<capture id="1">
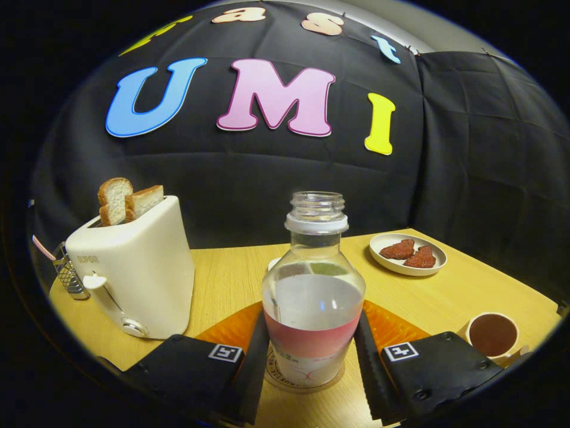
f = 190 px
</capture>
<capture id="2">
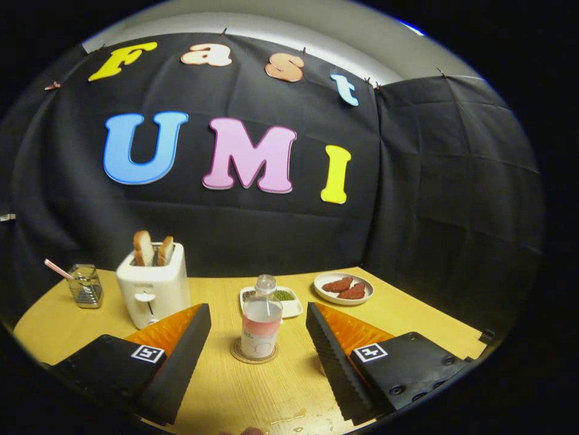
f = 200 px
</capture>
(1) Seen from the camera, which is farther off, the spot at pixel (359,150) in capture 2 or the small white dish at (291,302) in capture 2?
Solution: The spot at pixel (359,150) in capture 2.
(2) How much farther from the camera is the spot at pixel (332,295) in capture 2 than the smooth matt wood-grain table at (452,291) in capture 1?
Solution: 0.296m.
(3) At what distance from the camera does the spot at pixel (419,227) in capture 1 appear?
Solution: 0.869m.
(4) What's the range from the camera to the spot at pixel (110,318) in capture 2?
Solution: 0.240m.
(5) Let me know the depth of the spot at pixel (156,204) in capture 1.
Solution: 0.234m.
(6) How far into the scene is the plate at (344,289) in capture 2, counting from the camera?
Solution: 0.570m.
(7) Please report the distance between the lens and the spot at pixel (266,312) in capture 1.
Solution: 0.097m.
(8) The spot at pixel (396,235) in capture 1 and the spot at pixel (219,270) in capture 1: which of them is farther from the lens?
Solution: The spot at pixel (396,235) in capture 1.
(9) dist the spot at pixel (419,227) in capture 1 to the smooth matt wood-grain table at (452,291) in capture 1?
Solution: 0.746m.
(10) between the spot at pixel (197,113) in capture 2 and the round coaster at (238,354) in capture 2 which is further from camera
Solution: The spot at pixel (197,113) in capture 2.
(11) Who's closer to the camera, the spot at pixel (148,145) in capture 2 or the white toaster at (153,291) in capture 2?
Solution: The white toaster at (153,291) in capture 2.
